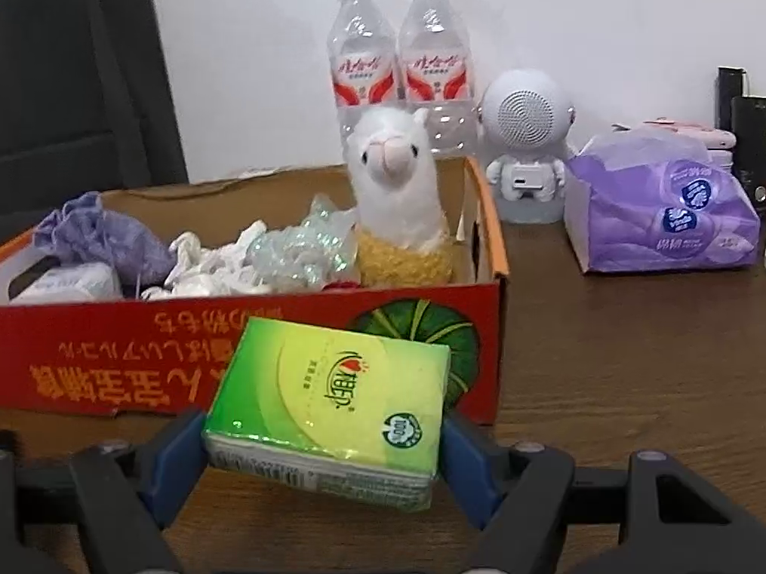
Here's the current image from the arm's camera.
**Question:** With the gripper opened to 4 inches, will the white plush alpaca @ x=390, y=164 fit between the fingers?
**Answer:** Yes

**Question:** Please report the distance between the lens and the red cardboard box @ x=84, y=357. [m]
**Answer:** It's roughly 0.254 metres from the lens.

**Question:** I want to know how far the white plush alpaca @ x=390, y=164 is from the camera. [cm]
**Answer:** It's about 28.7 centimetres away.

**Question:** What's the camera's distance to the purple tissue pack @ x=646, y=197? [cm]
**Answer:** About 32.6 centimetres.

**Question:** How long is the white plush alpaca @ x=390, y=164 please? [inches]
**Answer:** About 3.2 inches, I think.

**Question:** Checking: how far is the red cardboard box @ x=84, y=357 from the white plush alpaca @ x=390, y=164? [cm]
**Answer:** About 18.3 centimetres.

